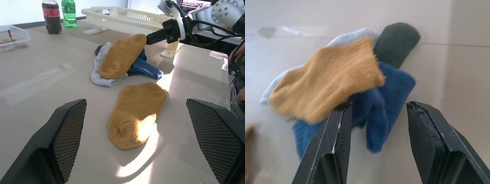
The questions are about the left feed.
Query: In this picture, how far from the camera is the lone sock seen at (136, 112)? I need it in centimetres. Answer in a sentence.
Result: The lone sock seen at (136, 112) sits 28.2 cm from the camera.
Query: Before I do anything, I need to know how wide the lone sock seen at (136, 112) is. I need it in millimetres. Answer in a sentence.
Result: Side to side, the width of the lone sock seen at (136, 112) is about 80 mm.
